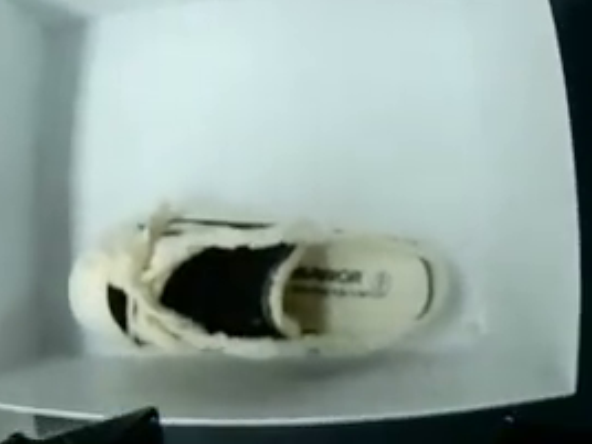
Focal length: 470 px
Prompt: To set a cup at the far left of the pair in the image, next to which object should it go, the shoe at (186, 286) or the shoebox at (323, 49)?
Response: the shoe

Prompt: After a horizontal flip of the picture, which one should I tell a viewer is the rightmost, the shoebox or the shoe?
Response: the shoe

